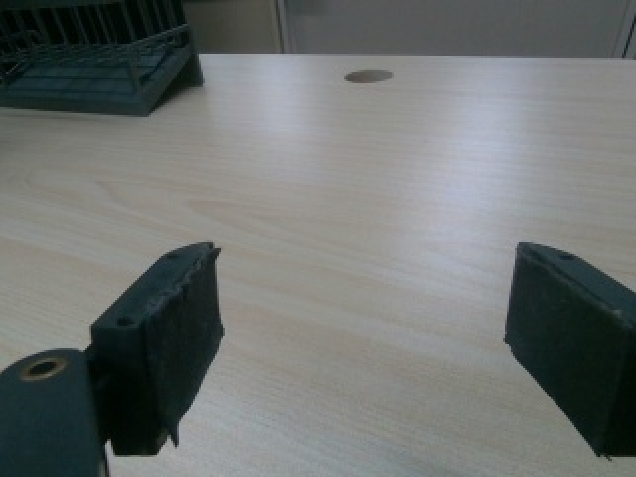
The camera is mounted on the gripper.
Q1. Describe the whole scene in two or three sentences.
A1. Two dark, rough-edged gripper fingers are spread apart over a pale wood-grain tabletop that is mostly bare. A dark rack-like basket stands at the far left, and there is a round hole near the table's far edge. Behind the table are plain greyish panels, and light reflects softly off the surface.

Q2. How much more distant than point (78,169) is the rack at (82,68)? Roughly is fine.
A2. Around 6 inches, I think.

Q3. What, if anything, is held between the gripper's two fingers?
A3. Nothing

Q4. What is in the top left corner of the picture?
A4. A dark rack or basket with thin bars

